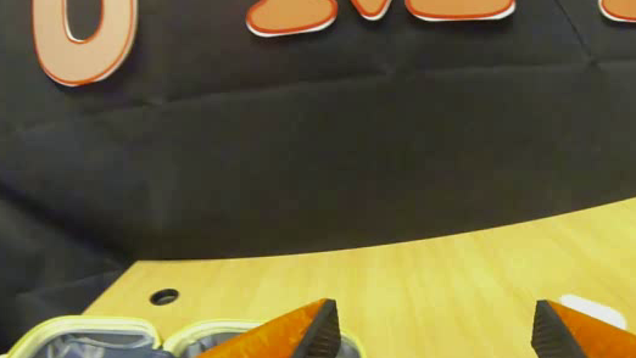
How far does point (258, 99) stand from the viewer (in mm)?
564

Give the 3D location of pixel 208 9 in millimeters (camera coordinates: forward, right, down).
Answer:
(511, -177, -271)

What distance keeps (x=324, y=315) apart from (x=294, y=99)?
45.8cm

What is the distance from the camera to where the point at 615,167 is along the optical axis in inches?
21.49

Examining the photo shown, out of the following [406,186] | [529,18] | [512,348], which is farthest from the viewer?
[406,186]

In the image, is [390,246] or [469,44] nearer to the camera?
[469,44]

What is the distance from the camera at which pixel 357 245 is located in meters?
0.661

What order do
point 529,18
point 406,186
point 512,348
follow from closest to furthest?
point 512,348 < point 529,18 < point 406,186

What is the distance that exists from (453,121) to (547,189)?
0.737ft

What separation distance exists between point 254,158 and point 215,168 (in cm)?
7.1

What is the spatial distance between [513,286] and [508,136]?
26.7 centimetres

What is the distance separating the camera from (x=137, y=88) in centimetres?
57.3

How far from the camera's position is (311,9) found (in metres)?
0.498

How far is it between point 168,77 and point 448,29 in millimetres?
431

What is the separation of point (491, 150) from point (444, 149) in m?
0.078

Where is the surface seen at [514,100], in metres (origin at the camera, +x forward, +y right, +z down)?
(0.524, 0.295, -0.136)

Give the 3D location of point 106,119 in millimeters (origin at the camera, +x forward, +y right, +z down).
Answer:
(602, -377, -102)

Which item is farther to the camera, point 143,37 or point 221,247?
point 221,247

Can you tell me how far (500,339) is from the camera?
1.219ft

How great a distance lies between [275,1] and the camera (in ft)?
1.636

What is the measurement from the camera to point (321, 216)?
2.104 feet

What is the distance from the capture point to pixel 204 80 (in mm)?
560
